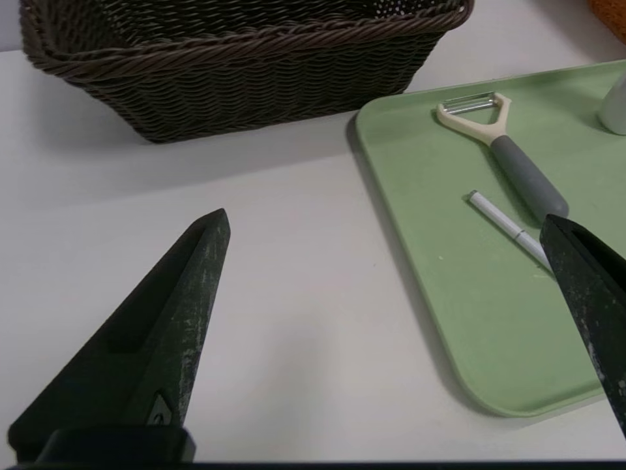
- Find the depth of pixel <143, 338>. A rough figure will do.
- Around 0.08 meters.
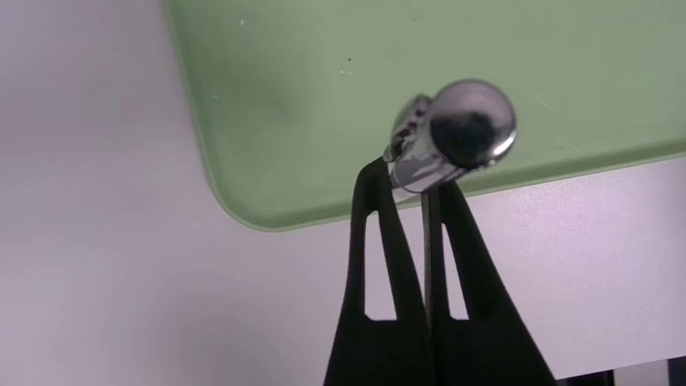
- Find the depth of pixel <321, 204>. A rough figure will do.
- Around 0.27 meters.
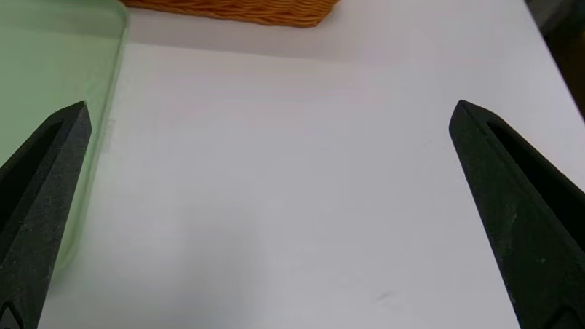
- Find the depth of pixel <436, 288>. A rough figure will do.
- Around 0.33 meters.
